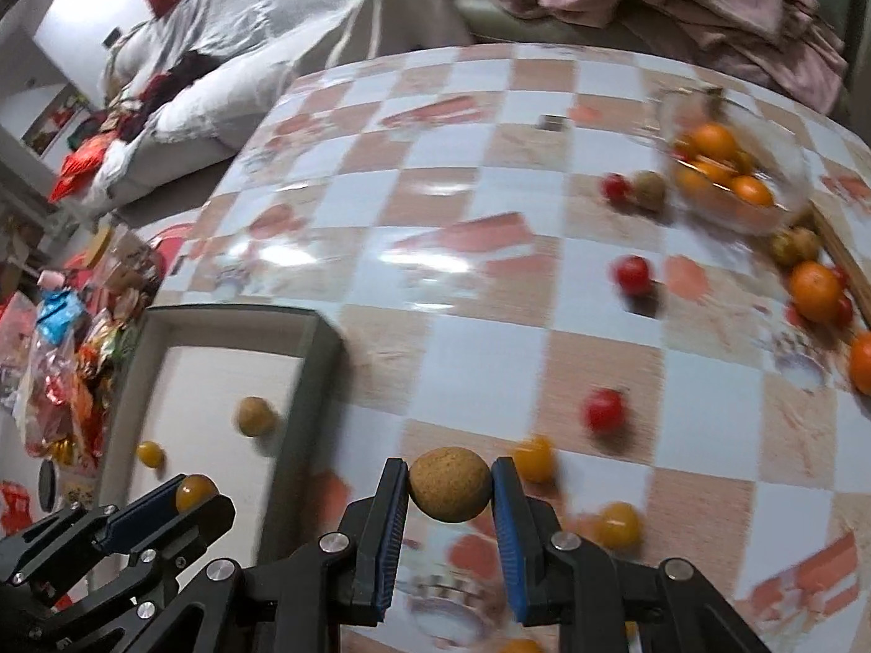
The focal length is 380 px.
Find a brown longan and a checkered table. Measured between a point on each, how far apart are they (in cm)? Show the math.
Brown longan: at (450, 484), depth ≈ 10.8 cm
Checkered table: at (456, 212), depth ≈ 24.5 cm
Offset across the image ≈ 14.3 cm
Depth offset = 24.5 - 10.8 = 13.7 cm
Straight-line distance = √(offset across the image² + depth offset²) = √(14.3² + 13.7²) = 19.8 cm
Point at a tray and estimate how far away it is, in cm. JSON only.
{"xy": [313, 348], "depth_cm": 20.3}
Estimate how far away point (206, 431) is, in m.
0.236
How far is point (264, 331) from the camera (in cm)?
24.7
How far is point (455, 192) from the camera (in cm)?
25.2
